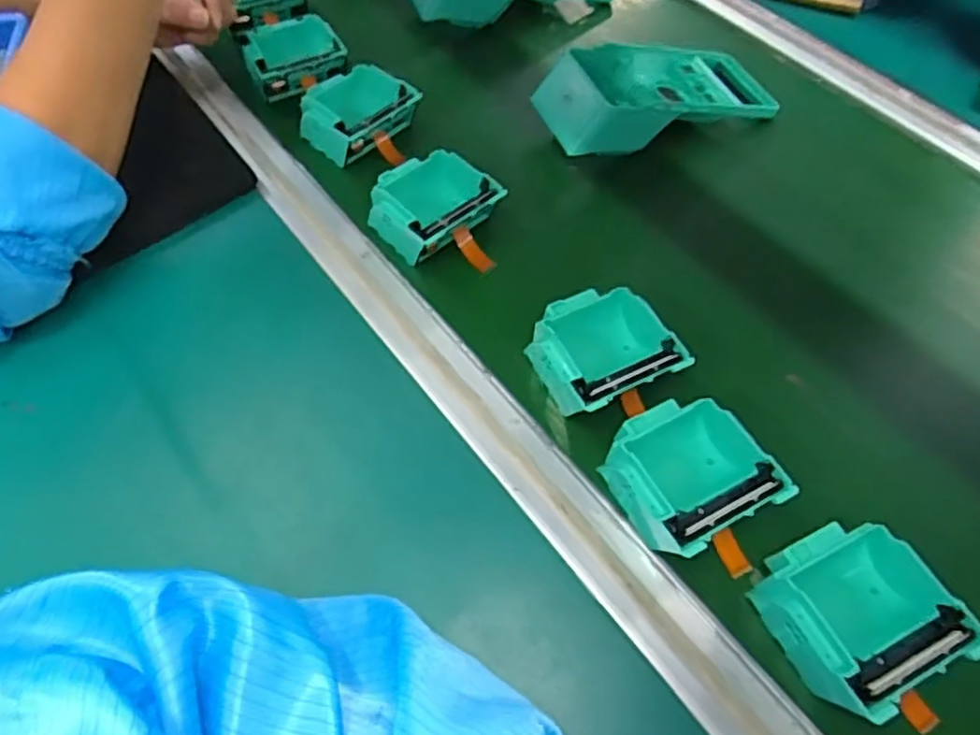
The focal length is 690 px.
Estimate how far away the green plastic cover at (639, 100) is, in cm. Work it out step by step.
Edge pixels: (530, 101), (770, 93)
Real span ≈ 19.1 cm
Apparent span = √((770 - 530)² + (101 - 93)²) = 240 px
Depth = focal length · real span / apparent span = 690 · 19.1 / 240 = 54.9 cm
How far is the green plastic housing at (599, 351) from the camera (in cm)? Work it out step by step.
Edge pixels: (537, 375), (659, 317)
Real span ≈ 8.3 cm
Apparent span = √((659 - 537)² + (375 - 317)²) = 135 px
Depth = focal length · real span / apparent span = 690 · 8.3 / 135 = 42.4 cm
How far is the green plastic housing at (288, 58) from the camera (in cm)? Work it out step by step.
Edge pixels: (252, 81), (341, 40)
Real span ≈ 8.3 cm
Apparent span = √((341 - 252)² + (81 - 40)²) = 98 px
Depth = focal length · real span / apparent span = 690 · 8.3 / 98 = 58.4 cm
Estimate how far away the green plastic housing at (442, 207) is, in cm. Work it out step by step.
Edge pixels: (383, 240), (486, 173)
Real span ≈ 8.7 cm
Apparent span = √((486 - 383)² + (240 - 173)²) = 123 px
Depth = focal length · real span / apparent span = 690 · 8.7 / 123 = 48.8 cm
